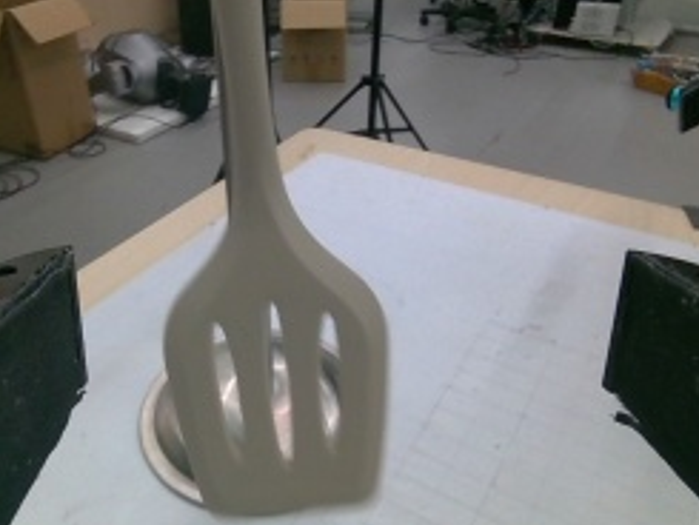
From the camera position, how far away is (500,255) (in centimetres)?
55.1

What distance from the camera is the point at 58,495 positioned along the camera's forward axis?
329 millimetres

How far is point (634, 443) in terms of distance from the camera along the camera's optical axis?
0.385 m

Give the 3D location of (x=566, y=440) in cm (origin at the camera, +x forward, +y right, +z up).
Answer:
(38.4, 12.7, -10.5)

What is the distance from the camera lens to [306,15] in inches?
106.06

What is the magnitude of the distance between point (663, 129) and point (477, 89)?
0.768 m

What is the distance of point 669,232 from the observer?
0.626m

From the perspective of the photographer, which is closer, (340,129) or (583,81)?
(340,129)

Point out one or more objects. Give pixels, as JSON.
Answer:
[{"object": "spatula", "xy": [278, 378]}]

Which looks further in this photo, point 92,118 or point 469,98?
point 469,98

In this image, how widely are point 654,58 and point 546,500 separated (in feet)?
10.522

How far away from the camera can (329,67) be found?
281.9 centimetres

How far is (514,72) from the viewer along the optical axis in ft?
10.091

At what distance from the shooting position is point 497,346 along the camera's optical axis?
0.452 metres

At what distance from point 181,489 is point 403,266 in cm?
26.8

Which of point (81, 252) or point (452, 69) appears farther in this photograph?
point (452, 69)

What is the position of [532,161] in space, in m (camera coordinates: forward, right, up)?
(2.233, 0.630, 0.355)

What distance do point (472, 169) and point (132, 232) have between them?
1234 millimetres
